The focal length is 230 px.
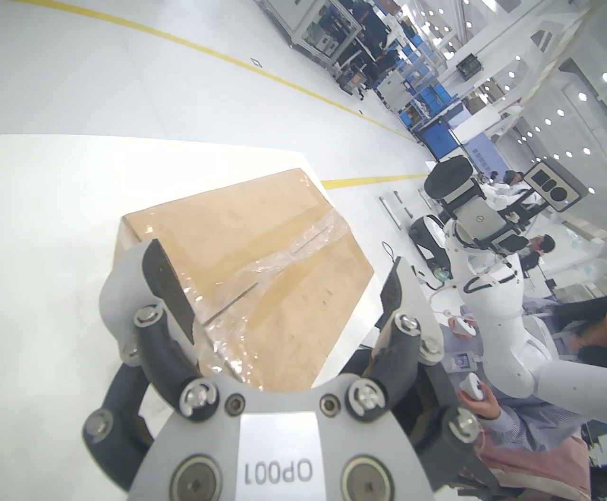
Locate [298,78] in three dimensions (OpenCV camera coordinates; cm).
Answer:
(13.9, -232.7, 307.6)

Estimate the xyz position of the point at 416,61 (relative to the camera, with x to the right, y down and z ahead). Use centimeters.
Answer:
(315.7, -454.1, 525.0)

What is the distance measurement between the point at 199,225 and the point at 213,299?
3.03 inches

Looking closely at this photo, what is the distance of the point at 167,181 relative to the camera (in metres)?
0.422

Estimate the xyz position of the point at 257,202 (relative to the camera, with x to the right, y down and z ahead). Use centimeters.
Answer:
(-3.9, -5.7, 29.5)

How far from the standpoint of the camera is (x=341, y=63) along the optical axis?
4.231 meters

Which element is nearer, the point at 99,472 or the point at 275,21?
the point at 99,472

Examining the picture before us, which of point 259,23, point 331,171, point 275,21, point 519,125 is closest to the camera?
point 331,171

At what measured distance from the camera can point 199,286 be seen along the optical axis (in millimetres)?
203

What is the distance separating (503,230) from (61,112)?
155.4 centimetres

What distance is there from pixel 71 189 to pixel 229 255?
0.943 feet

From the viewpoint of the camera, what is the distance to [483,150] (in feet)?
17.181

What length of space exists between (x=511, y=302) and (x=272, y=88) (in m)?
2.824

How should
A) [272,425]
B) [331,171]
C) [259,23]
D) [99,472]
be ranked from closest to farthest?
[272,425] < [99,472] < [331,171] < [259,23]

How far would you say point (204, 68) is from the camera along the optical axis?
1785 millimetres

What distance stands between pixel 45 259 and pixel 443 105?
7761 mm

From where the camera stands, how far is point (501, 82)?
502.3 centimetres

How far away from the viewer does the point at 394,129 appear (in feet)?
18.248

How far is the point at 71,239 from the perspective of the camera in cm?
29.1

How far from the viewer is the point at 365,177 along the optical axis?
3018mm

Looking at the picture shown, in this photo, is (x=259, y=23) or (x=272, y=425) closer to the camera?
(x=272, y=425)

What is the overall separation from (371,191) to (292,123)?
4.262 ft
